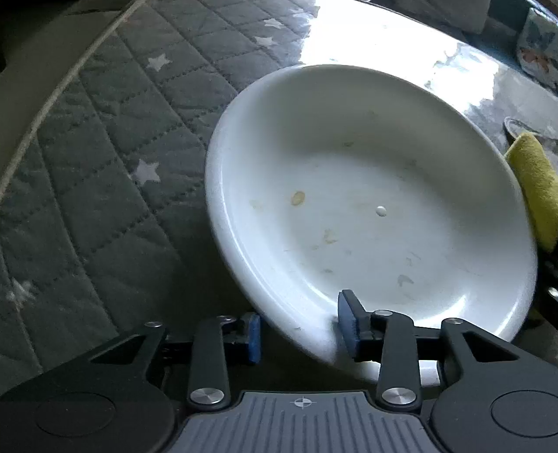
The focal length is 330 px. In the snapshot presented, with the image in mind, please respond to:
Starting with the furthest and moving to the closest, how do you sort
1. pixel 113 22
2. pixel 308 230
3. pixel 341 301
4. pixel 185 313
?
1. pixel 113 22
2. pixel 308 230
3. pixel 185 313
4. pixel 341 301

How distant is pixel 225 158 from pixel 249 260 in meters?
0.054

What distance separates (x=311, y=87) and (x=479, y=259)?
0.160m

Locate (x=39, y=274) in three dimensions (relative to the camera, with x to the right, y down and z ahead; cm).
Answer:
(-14.6, 2.9, 15.7)

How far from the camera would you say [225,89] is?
0.815 feet

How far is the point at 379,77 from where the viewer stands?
213mm

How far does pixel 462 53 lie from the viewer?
38.5 cm

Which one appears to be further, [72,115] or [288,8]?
[288,8]

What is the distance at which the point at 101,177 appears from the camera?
19.3 centimetres

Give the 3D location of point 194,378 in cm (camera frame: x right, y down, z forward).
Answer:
(-2.0, 3.5, 6.9)

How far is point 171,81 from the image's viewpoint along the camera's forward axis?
24.3 cm

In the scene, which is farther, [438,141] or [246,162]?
[438,141]

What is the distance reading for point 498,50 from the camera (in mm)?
1261

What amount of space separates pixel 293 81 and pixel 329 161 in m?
0.060

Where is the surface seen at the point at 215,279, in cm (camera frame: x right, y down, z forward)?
(-3.5, 3.0, 17.8)

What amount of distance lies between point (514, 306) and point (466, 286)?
0.033m

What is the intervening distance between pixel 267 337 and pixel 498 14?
2002 millimetres

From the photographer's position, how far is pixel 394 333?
0.290 feet

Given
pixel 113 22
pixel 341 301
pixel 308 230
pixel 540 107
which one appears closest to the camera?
pixel 341 301

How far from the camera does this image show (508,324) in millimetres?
135

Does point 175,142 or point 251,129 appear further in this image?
point 175,142

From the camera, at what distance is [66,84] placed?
0.227 meters

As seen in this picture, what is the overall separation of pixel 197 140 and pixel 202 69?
8.6 cm
